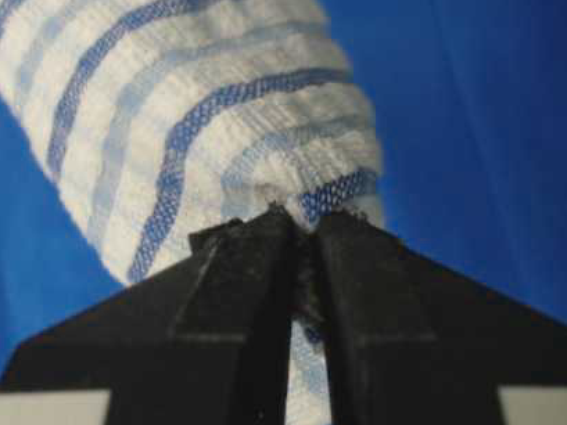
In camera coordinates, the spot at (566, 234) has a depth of 49.5cm.
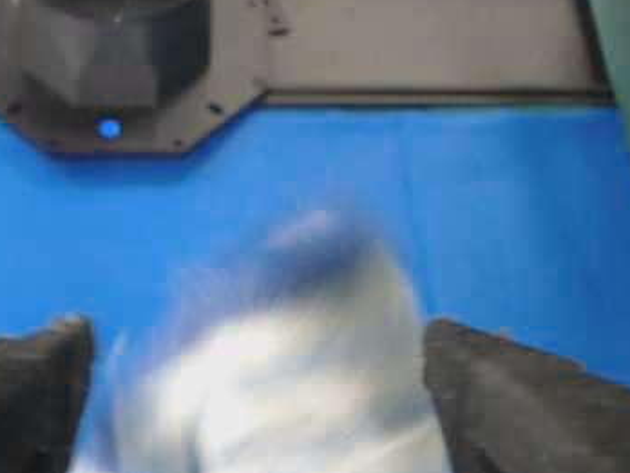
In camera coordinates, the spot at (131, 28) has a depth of 62.6cm.
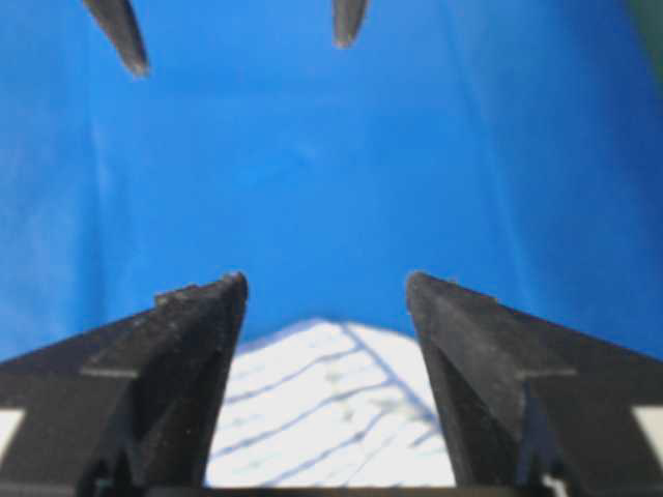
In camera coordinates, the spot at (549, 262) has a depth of 45.6cm.
